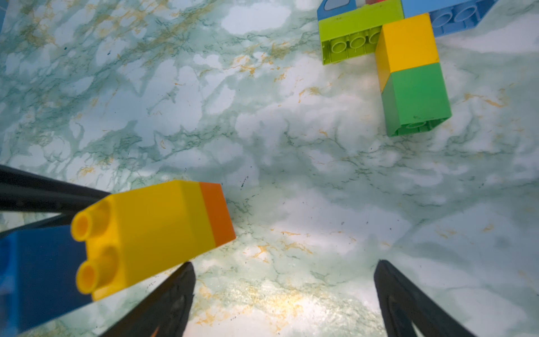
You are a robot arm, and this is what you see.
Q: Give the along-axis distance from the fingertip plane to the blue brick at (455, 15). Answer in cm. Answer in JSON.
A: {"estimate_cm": 12.0}
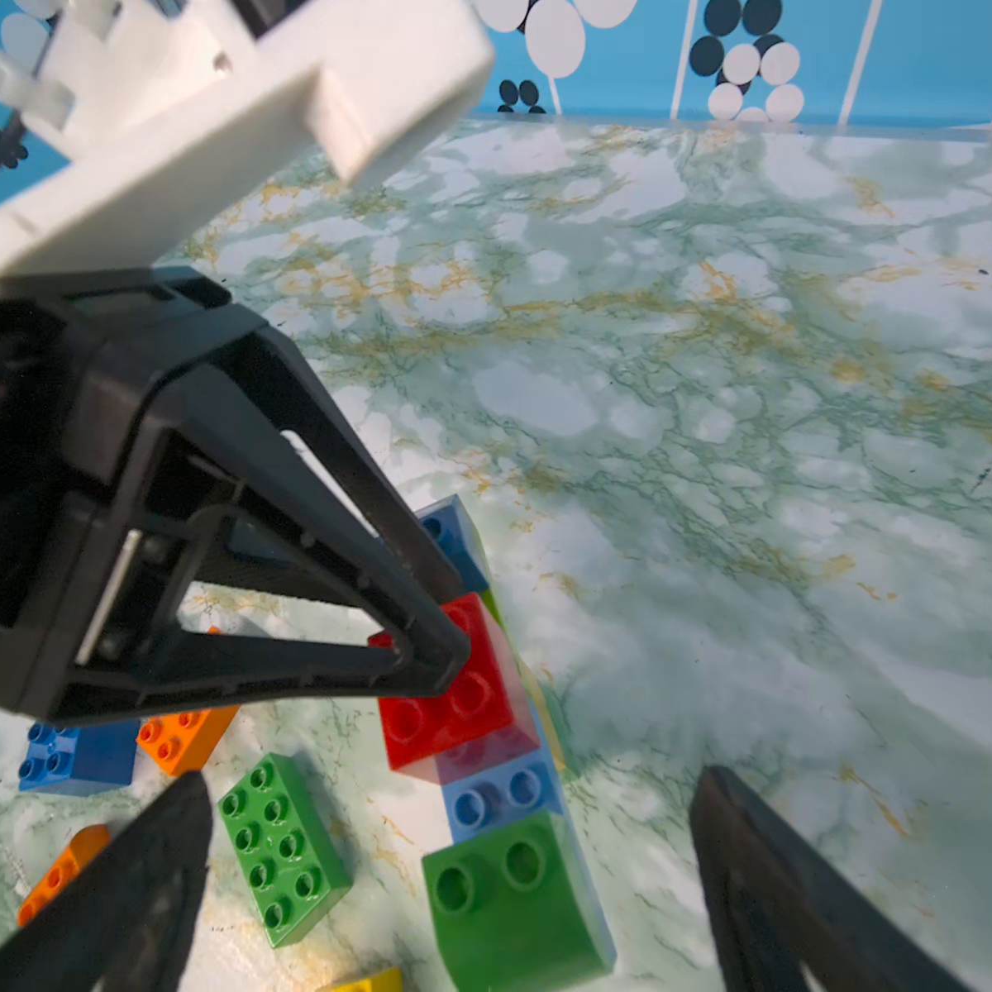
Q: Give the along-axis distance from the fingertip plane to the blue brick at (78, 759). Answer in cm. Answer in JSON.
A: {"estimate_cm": 12.2}
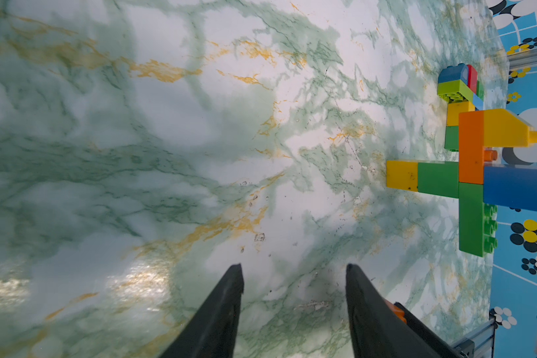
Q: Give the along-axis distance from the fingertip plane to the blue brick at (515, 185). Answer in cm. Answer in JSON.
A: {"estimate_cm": 9.2}
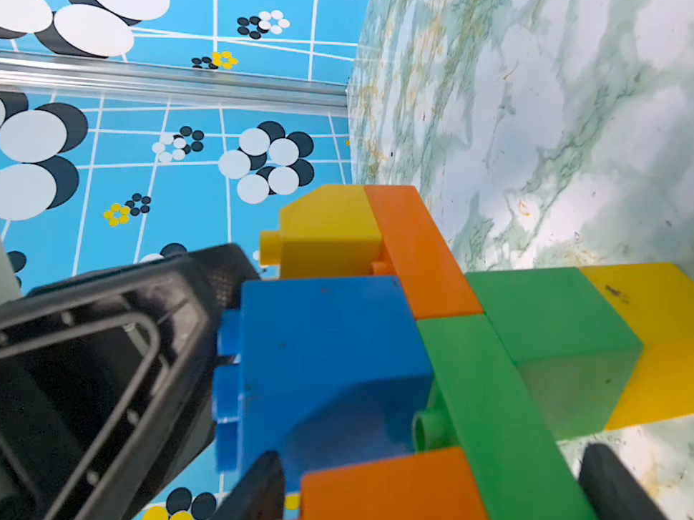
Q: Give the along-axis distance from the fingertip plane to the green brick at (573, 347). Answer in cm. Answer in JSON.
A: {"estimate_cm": 2.4}
